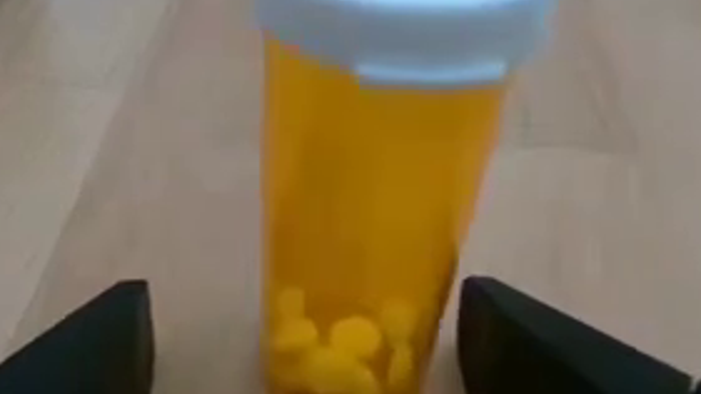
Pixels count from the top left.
The real-world distance between the upright amber bottle at <390, 148> and the point at <572, 205> is approximately eight centimetres.
The upright amber bottle at <390, 148> has a depth from the camera of seven centimetres.
The depth of the point at <572, 205> is fourteen centimetres.
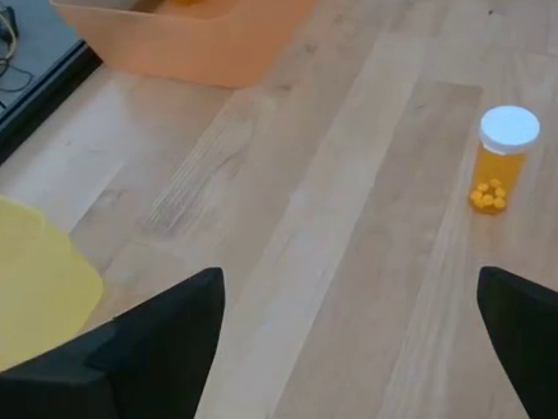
The real-world distance between the point at <336, 242> and the small-capped bottle at <502, 160> is approximately ten centimetres.
The small-capped bottle at <502, 160> has a depth from the camera of nineteen centimetres.
The depth of the point at <113, 129> is thirty-five centimetres.
